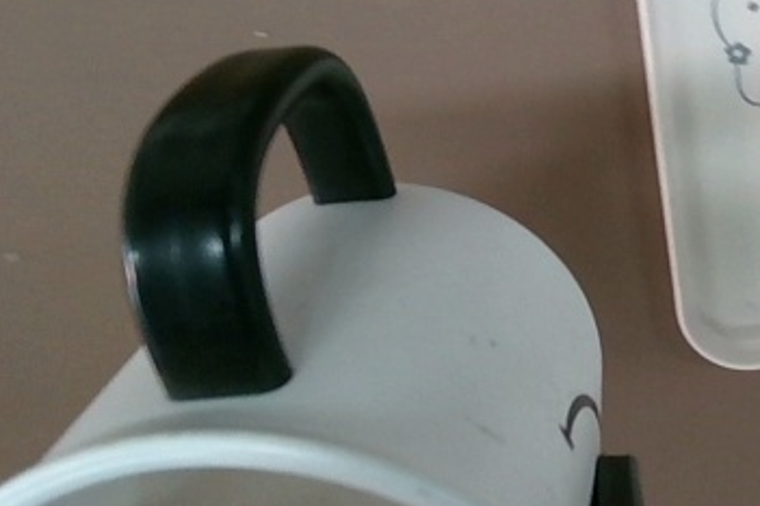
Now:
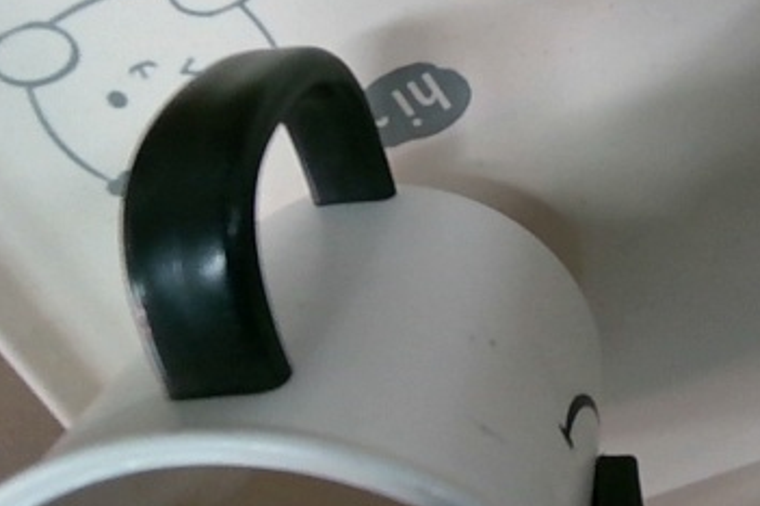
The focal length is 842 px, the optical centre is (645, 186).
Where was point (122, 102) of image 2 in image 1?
[755, 9]
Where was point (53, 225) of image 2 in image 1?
[690, 62]
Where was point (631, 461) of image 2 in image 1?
on the gripper
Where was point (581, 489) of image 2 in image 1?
on the gripper
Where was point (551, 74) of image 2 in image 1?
out of view
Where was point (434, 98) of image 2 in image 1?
out of view
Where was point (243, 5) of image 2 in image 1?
out of view
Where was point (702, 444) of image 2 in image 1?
out of view
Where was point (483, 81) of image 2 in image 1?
out of view
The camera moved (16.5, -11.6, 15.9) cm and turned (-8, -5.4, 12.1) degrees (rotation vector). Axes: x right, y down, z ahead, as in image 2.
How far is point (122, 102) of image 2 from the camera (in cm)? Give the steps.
Same point in image 1: (755, 9)
Lens distortion: small
Without the rotation = (755, 9) rotated by (8, 5.4, -12.1) degrees = (788, -151)
Shift in x = 788 - 122 = 666 px
Pixels from centre = 788 - 645 = 143 px
Depth = (focal length × move right - pixels from centre × move ahead) / shift = (842 × 16.5 - 143 × 15.9) / 666 = (13893 - 2273.7) / 666 = 11619.3 / 666 = 17.4 cm
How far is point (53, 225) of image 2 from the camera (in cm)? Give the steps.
Same point in image 1: (690, 62)
Lens distortion: too large to triangulate
Estimated depth ≈ 18.3 cm
